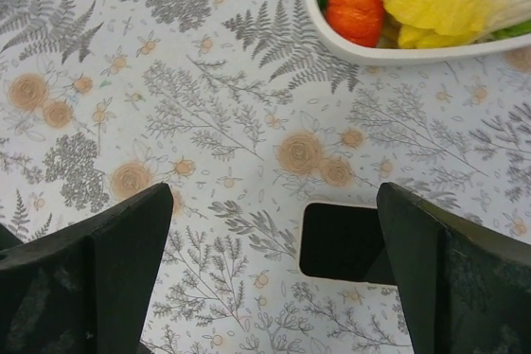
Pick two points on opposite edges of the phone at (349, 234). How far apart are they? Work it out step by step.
Actual span ≈ 7.0 cm
Edge pixels: (345, 280), (352, 205)
Span in pixels = √((352 - 345)² + (280 - 205)²) = 75 px
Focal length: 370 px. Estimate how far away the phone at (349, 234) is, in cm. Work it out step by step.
Distance from the camera = focal length · actual span / span in pixels = 370 · 7.0 / 75 = 34.5 cm
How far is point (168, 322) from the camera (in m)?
0.349
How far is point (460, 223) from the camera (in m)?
0.098
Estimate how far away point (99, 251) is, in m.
0.091
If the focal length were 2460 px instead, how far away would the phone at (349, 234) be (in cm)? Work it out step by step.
Distance from the camera = focal length · actual span / span in pixels = 2460 · 7.0 / 75 = 229.6 cm
